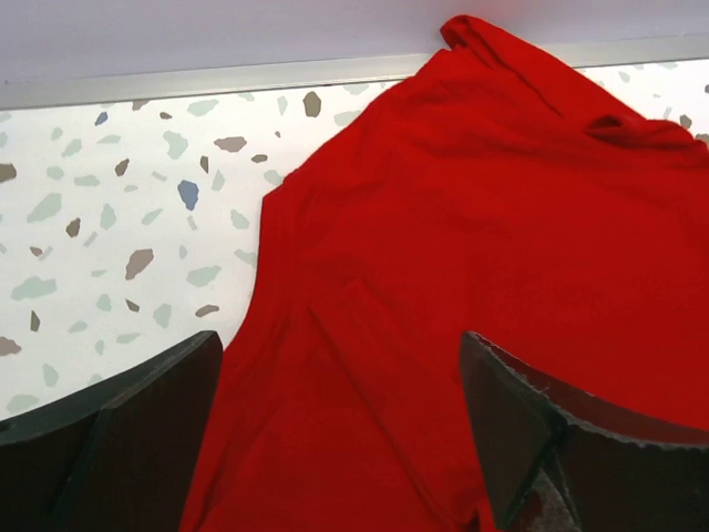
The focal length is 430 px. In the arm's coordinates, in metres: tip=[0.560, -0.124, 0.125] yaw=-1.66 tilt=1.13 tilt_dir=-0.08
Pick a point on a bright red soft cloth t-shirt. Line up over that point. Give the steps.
Bright red soft cloth t-shirt: at (495, 200)
Going straight down, the gripper lands at: (344, 364)
Gap right in the image ~ 0.096 m
Gap up in the image ~ 0.103 m
Image right, in the arm's axes = (cos(yaw), sin(yaw)) = (cos(-1.66), sin(-1.66)) = (-0.089, -0.996)
Image up, in the arm's axes = (-sin(yaw), cos(yaw)) = (0.996, -0.089)
Move = gap right * image right + gap up * image up = 0.096 * (-0.089, -0.996) + 0.103 * (0.996, -0.089) = (0.094, -0.105) m
New position = tip + move = (0.560, -0.124) + (0.094, -0.105) = (0.654, -0.229) m
Length of the move = sqrt(0.094**2 + (-0.105)**2) = 0.141 m
Lined up before the move (within 0.02 m)? 0.141 >= 0.02, so no
